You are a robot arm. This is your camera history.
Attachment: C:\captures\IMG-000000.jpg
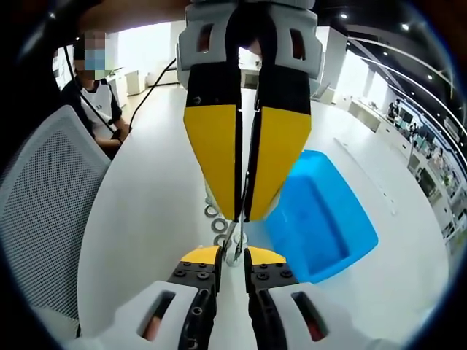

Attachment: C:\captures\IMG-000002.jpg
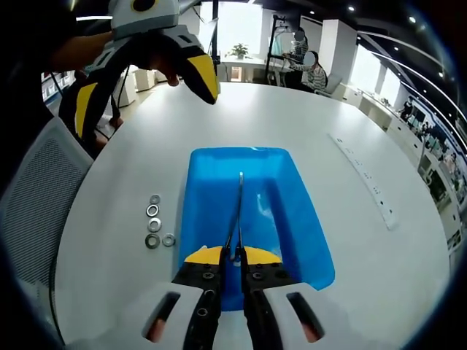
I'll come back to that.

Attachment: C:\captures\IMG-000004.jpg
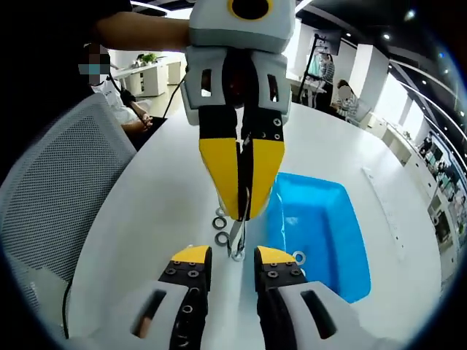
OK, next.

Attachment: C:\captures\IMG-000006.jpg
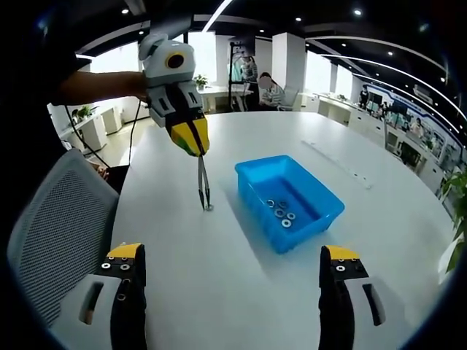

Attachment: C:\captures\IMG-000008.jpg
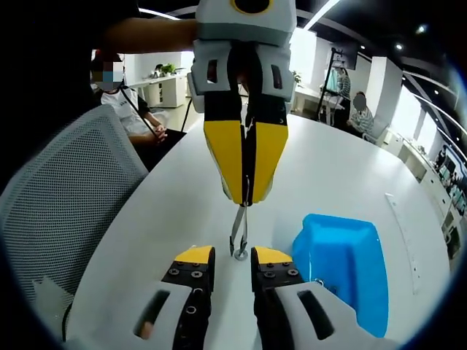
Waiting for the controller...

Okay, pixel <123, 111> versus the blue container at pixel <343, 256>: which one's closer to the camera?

The closer one is the blue container at pixel <343, 256>.

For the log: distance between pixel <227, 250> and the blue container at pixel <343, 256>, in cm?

Straight line: 16.6 cm.

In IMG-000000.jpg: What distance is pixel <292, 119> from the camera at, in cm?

Estimated at 5.3 cm.

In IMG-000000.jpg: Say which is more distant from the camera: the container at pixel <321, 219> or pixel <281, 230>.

The more distant is the container at pixel <321, 219>.

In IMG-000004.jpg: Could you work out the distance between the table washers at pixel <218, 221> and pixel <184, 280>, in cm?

Best guess: 12.8 cm.

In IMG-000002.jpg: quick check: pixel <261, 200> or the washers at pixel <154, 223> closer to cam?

That's the washers at pixel <154, 223>.

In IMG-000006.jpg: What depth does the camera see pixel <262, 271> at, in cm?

I'd estimate 17.1 cm.

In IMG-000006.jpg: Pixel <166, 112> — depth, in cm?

It's about 17.2 cm away.

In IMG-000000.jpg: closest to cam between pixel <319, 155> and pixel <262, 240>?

Going with pixel <262, 240>.

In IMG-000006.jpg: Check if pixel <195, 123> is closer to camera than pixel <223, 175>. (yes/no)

Yes.

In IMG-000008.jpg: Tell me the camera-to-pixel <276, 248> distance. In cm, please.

17.4 cm or so.

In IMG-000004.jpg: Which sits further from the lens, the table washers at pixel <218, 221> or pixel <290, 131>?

Pixel <290, 131>, I'd say.

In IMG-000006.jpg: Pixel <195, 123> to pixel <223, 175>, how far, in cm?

About 16.7 cm apart.

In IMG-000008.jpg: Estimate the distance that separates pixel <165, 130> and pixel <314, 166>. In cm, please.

roughly 75.4 cm

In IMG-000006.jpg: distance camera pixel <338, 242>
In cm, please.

Estimated at 19.4 cm.

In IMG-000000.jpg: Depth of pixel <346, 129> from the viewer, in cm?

The camera is 49.7 cm from pixel <346, 129>.

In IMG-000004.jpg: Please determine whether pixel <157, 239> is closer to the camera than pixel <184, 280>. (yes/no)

No.

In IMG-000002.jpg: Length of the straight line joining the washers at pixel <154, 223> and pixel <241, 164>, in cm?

Best guess: 13.4 cm.

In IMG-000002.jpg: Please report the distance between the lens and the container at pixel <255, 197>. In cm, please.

Around 20.1 cm.

